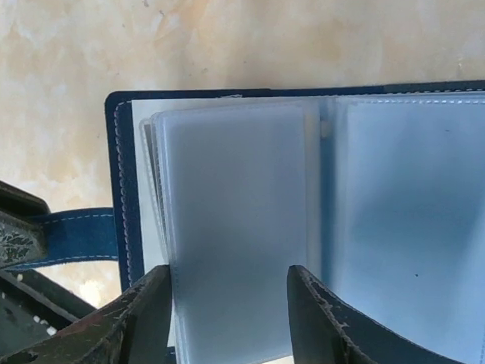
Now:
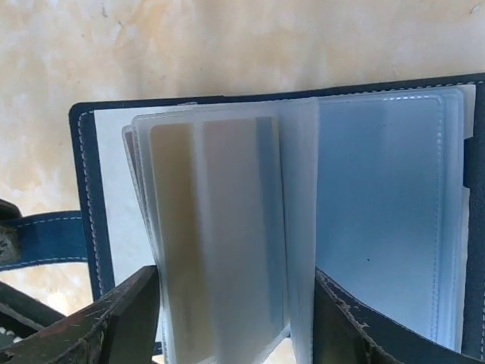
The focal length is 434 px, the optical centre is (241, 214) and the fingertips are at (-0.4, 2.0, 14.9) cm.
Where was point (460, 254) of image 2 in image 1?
out of view
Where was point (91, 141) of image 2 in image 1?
[127, 133]
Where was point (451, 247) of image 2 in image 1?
out of view
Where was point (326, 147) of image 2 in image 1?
[380, 150]
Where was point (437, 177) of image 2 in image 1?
out of view
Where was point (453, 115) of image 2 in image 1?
out of view
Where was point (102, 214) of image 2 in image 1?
[135, 211]
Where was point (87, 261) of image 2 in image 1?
[117, 260]
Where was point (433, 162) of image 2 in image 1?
out of view
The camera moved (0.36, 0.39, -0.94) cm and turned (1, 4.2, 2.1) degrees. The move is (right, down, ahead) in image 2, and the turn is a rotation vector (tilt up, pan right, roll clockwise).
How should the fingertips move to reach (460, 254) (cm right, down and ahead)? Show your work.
Match in image 1: out of view, so can't triangulate
Depth: about 13.8 cm
Right of the camera = (x - centre x) * depth / focal length = (460 - 241) * 13.8 / 434 = 7.0 cm
Down from the camera = (y - centre y) * depth / focal length = (254 - 214) * 13.8 / 434 = 1.3 cm
Offset = (right, down, depth) - fingertips = (7.0, 1.3, 13.8) - (-0.4, 2.0, 14.9) = (7.4, -0.7, -1.1) cm
Is that point where the fingertips would close? no
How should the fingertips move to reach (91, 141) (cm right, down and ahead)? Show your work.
Match in image 1: (127, 133)
Lens distortion: small
Without the rotation = (127, 133) rotated by (-1, -4.2, -2.1) degrees = (90, 144)
Disparity in y = 144 - 141 = 3 px, too small to triangulate
Depth: about 15.1 cm
Right of the camera = (x - centre x) * depth / focal length = (91 - 241) * 15.1 / 434 = -5.2 cm
Down from the camera = (y - centre y) * depth / focal length = (141 - 214) * 15.1 / 434 = -2.5 cm
Offset = (right, down, depth) - fingertips = (-5.2, -2.5, 15.1) - (-0.4, 2.0, 14.9) = (-4.8, -4.5, 0.2) cm
Is that point where the fingertips would close? no
